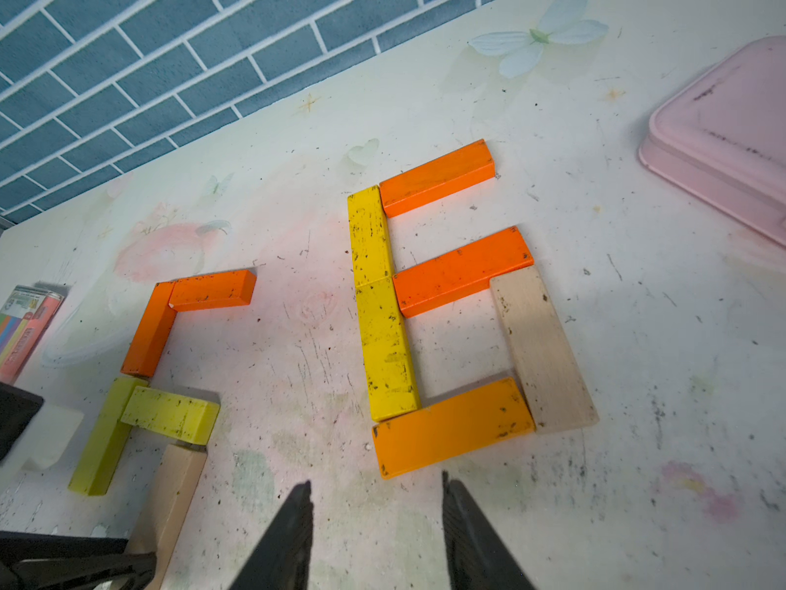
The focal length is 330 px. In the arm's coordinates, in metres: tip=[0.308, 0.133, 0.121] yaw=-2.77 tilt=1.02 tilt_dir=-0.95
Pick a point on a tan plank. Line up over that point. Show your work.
Tan plank: at (562, 408)
Where the gripper would land: (443, 500)
Offset right in the picture: about 0.067 m
Offset up in the picture: about 0.038 m
Picture right, in the arm's axes = (cos(yaw), sin(yaw)) = (cos(-2.77), sin(-2.77)) = (-0.932, -0.363)
Picture up, in the arm's axes = (-sin(yaw), cos(yaw)) = (0.363, -0.932)
Move = offset right * picture right + offset up * picture up = 0.067 * (-0.932, -0.363) + 0.038 * (0.363, -0.932) = (-0.049, -0.060) m
Target = tip + move = (0.308, 0.133) + (-0.049, -0.060) = (0.259, 0.073) m
Length of the move = sqrt((-0.049)^2 + (-0.060)^2) = 0.077 m
Already lined up (within 0.02 m)? 0.077 >= 0.02, so no
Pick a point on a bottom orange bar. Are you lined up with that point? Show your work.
Bottom orange bar: at (483, 416)
Where the gripper would land: (443, 500)
Offset right in the picture: about 0.028 m
Offset up in the picture: about 0.037 m
Picture right, in the arm's axes = (cos(yaw), sin(yaw)) = (cos(-2.77), sin(-2.77)) = (-0.932, -0.363)
Picture up, in the arm's axes = (-sin(yaw), cos(yaw)) = (0.363, -0.932)
Move = offset right * picture right + offset up * picture up = 0.028 * (-0.932, -0.363) + 0.037 * (0.363, -0.932) = (-0.013, -0.045) m
Target = tip + move = (0.308, 0.133) + (-0.013, -0.045) = (0.295, 0.088) m
Length of the move = sqrt((-0.013)^2 + (-0.045)^2) = 0.047 m
Lined up (within 0.02 m)? 0.047 >= 0.02, so no
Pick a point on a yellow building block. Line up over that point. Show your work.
Yellow building block: at (388, 363)
Where the gripper would land: (443, 500)
Offset right in the picture: about -0.025 m
Offset up in the picture: about 0.072 m
Picture right, in the arm's axes = (cos(yaw), sin(yaw)) = (cos(-2.77), sin(-2.77)) = (-0.932, -0.363)
Picture up, in the arm's axes = (-sin(yaw), cos(yaw)) = (0.363, -0.932)
Move = offset right * picture right + offset up * picture up = -0.025 * (-0.932, -0.363) + 0.072 * (0.363, -0.932) = (0.049, -0.058) m
Target = tip + move = (0.308, 0.133) + (0.049, -0.058) = (0.357, 0.075) m
Length of the move = sqrt(0.049^2 + (-0.058)^2) = 0.076 m
Already lined up (within 0.02 m)? 0.076 >= 0.02, so no
